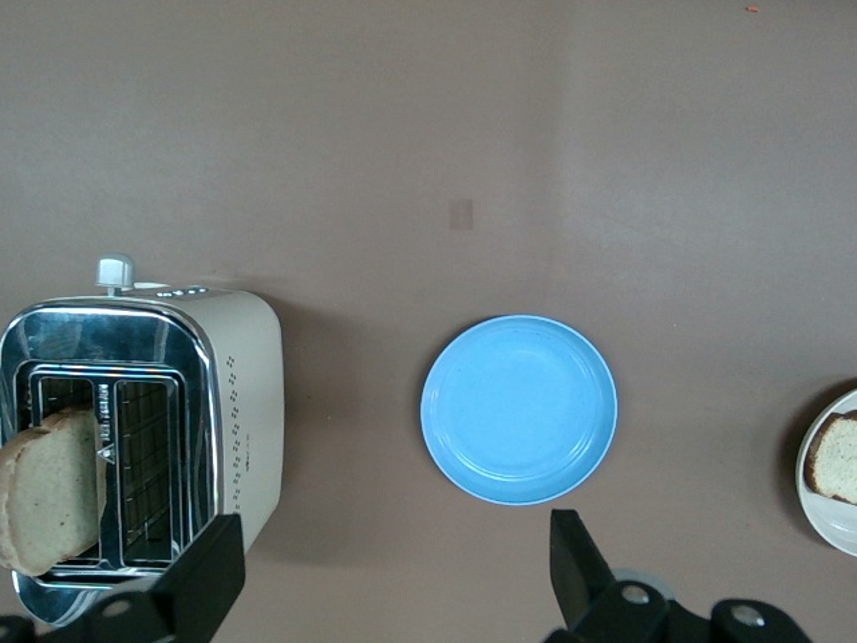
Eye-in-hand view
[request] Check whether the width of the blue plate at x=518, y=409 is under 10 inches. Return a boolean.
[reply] True
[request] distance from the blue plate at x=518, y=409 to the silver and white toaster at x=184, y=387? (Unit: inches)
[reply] Somewhere around 12.7 inches.
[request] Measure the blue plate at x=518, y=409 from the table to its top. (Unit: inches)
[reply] I'd say 0.7 inches.
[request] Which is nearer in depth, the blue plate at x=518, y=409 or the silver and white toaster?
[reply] I'd say the silver and white toaster.
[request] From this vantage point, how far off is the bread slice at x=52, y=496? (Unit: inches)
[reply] Roughly 13.8 inches.
